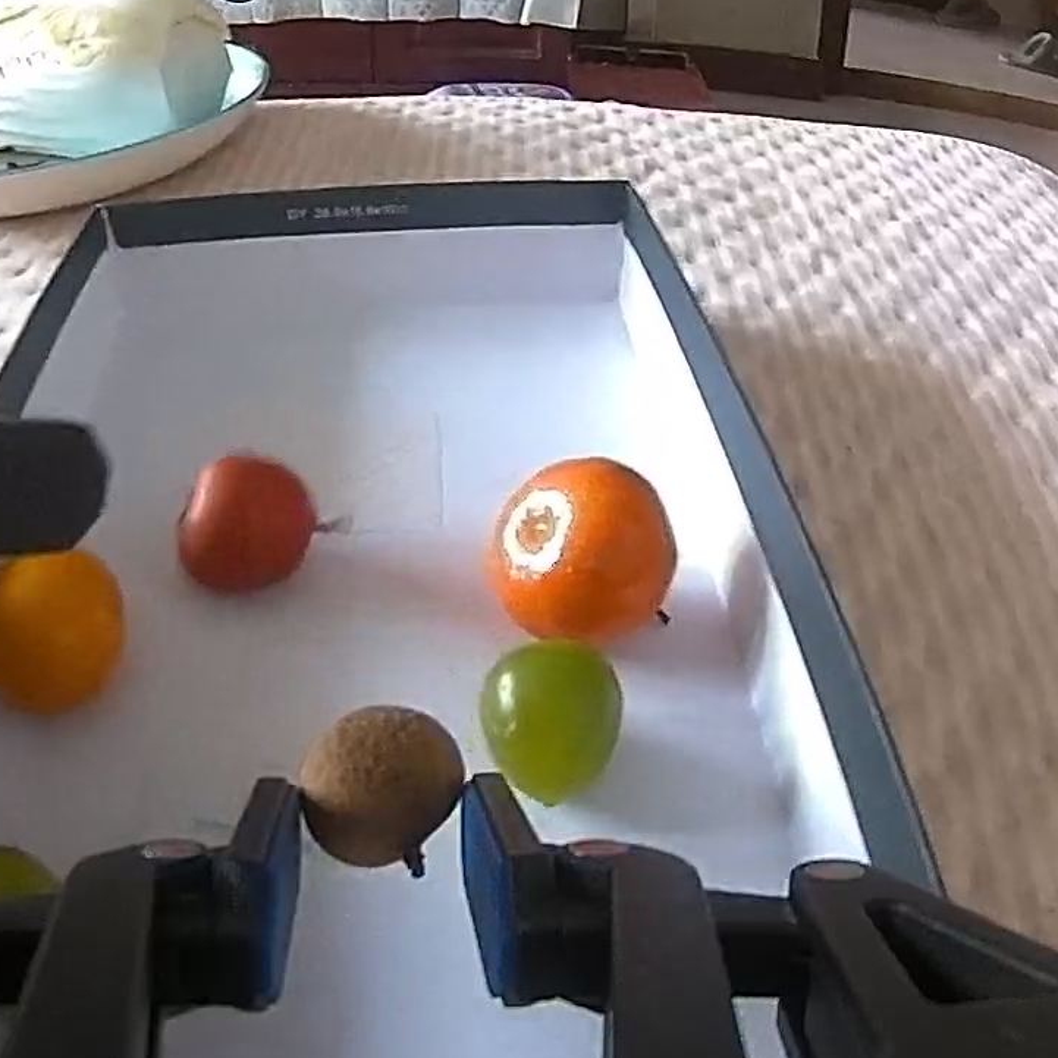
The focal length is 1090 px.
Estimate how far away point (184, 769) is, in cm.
21.4
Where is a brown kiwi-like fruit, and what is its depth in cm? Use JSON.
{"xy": [379, 785], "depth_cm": 14.0}
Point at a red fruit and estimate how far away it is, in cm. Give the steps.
Position in the image: (244, 523)
Edge pixels: (212, 594), (278, 462)
Apparent size = √((278 - 212)² + (594 - 462)²) = 148 px
Physical size ≈ 3.3 cm
Distance = focal length · physical size / apparent size = 1090 · 3.3 / 148 = 24.3 cm
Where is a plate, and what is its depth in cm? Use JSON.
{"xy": [60, 176], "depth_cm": 40.5}
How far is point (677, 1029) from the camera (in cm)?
6.6
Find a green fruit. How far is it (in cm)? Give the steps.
Position in the image: (549, 718)
Edge pixels: (551, 641), (551, 806)
Apparent size = 806 - 641 = 165 px
Physical size ≈ 3.0 cm
Distance = focal length · physical size / apparent size = 1090 · 3.0 / 165 = 19.8 cm
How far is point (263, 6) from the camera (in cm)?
164.9
